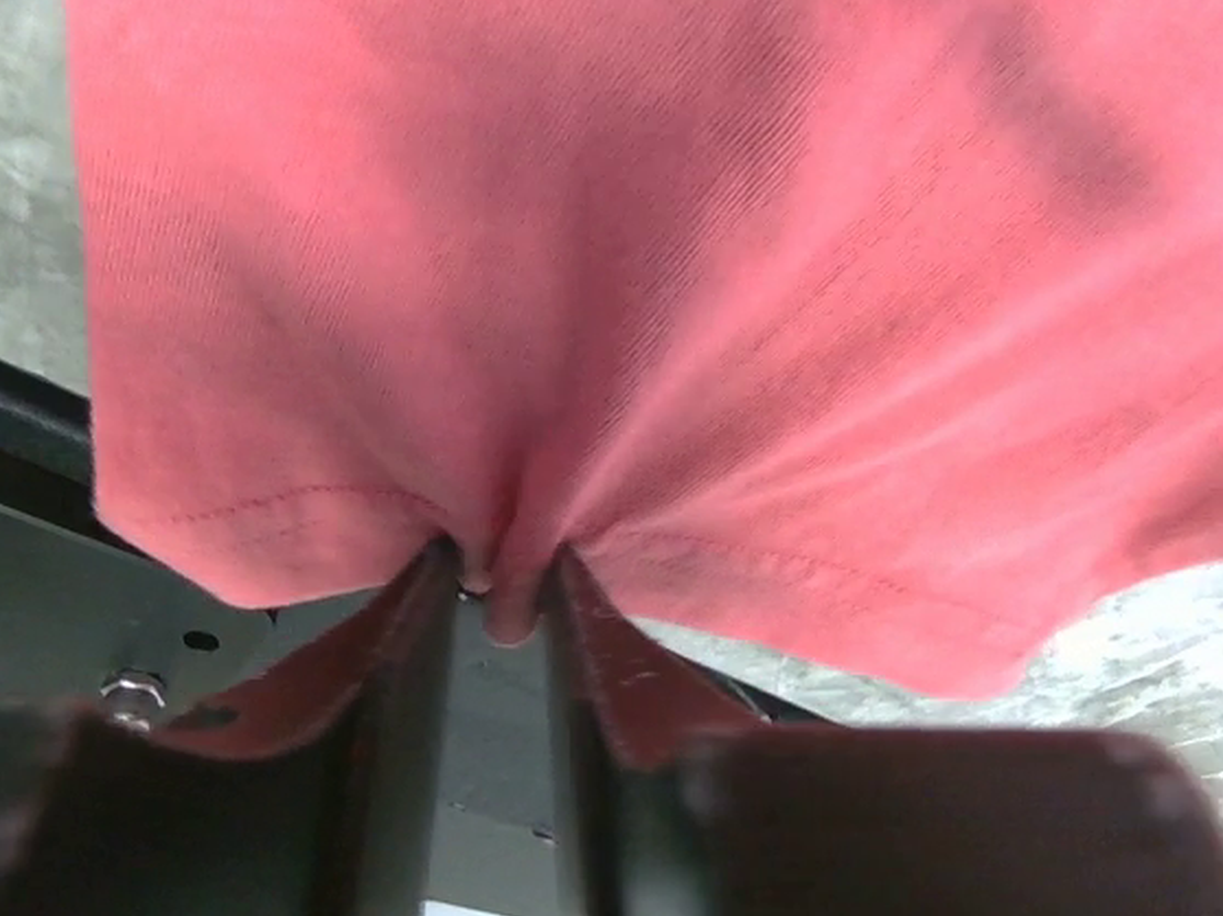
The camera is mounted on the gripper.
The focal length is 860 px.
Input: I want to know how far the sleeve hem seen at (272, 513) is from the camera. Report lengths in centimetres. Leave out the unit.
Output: 13.0
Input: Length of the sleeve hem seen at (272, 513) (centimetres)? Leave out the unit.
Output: 4.3
